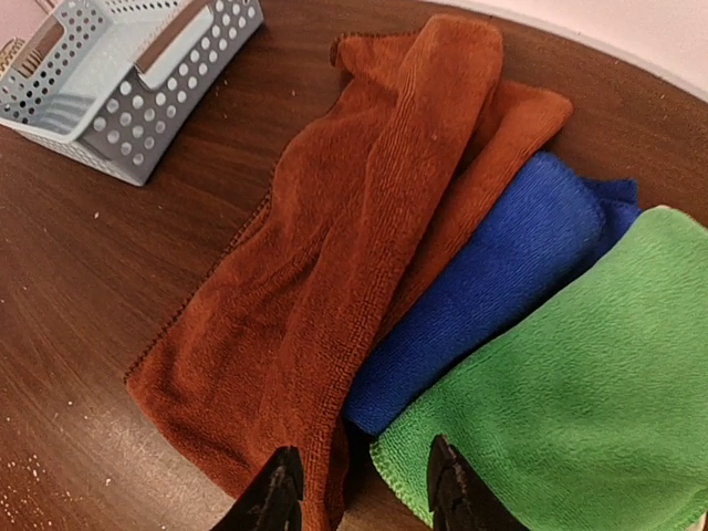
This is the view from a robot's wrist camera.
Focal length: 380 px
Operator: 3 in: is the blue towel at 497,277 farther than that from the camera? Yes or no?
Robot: yes
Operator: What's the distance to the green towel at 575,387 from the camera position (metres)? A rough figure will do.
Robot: About 0.11 m.
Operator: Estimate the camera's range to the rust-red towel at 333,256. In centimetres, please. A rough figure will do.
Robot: Looks like 15 cm.
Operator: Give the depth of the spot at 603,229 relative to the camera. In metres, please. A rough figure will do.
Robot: The depth is 0.15 m.
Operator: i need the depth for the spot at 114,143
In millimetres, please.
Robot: I'd estimate 205 mm.
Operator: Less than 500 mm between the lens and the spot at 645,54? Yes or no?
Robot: yes
